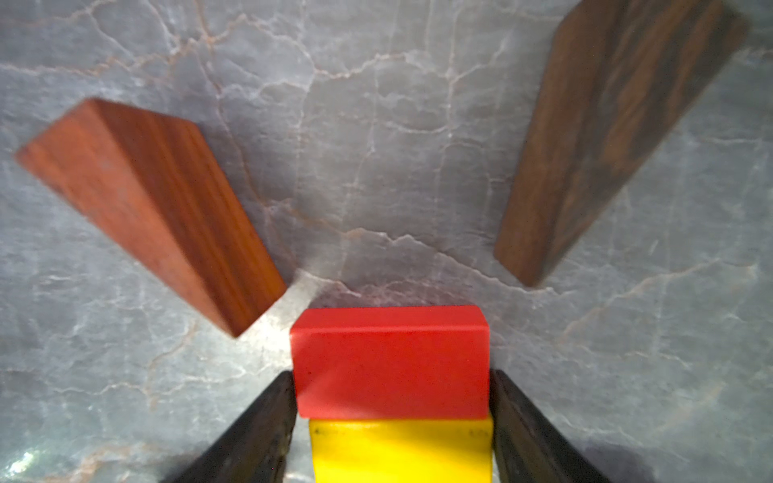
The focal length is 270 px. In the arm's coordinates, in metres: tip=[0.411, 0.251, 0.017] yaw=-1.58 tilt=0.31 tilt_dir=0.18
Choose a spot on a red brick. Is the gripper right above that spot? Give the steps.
Red brick: pixel (389, 359)
Spot straight below the gripper: (388, 391)
Gap right in the picture: about 0.001 m
Gap up in the picture: about 0.019 m
Picture right, in the arm's axes = (cos(yaw), sin(yaw)) = (cos(-1.58), sin(-1.58)) = (-0.009, -1.000)
Picture up, in the arm's axes = (-sin(yaw), cos(yaw)) = (1.000, -0.009)
Move = gap right * picture right + gap up * picture up = 0.001 * (-0.009, -1.000) + 0.019 * (1.000, -0.009) = (0.019, -0.001) m
Target = tip + move = (0.411, 0.251) + (0.019, -0.001) = (0.430, 0.250) m
Length of the move = sqrt(0.019^2 + (-0.001)^2) = 0.019 m
Lined up (within 0.02 m)? 0.019 < 0.02, so yes
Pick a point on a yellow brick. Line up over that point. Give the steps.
Yellow brick: pixel (402, 451)
Spot straight below the gripper: (388, 391)
Gap right in the picture: about 0.005 m
Gap up in the picture: about -0.010 m
Picture right, in the arm's axes = (cos(yaw), sin(yaw)) = (cos(-1.58), sin(-1.58)) = (-0.009, -1.000)
Picture up, in the arm's axes = (-sin(yaw), cos(yaw)) = (1.000, -0.009)
Move = gap right * picture right + gap up * picture up = 0.005 * (-0.009, -1.000) + (-0.010) * (1.000, -0.009) = (-0.010, -0.005) m
Target = tip + move = (0.411, 0.251) + (-0.010, -0.005) = (0.401, 0.246) m
Length of the move = sqrt((-0.010)^2 + (-0.005)^2) = 0.011 m
Lined up already (within 0.02 m)? 0.011 < 0.02, so yes
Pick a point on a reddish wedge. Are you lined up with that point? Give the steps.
Reddish wedge: pixel (155, 209)
Spot straight below the gripper: (388, 391)
Gap right in the picture: about -0.054 m
Gap up in the picture: about 0.061 m
Picture right, in the arm's axes = (cos(yaw), sin(yaw)) = (cos(-1.58), sin(-1.58)) = (-0.009, -1.000)
Picture up, in the arm's axes = (-sin(yaw), cos(yaw)) = (1.000, -0.009)
Move = gap right * picture right + gap up * picture up = -0.054 * (-0.009, -1.000) + 0.061 * (1.000, -0.009) = (0.061, 0.053) m
Target = tip + move = (0.411, 0.251) + (0.061, 0.053) = (0.472, 0.304) m
Length of the move = sqrt(0.061^2 + 0.053^2) = 0.081 m
Lined up (within 0.02 m)? 0.081 >= 0.02, so no
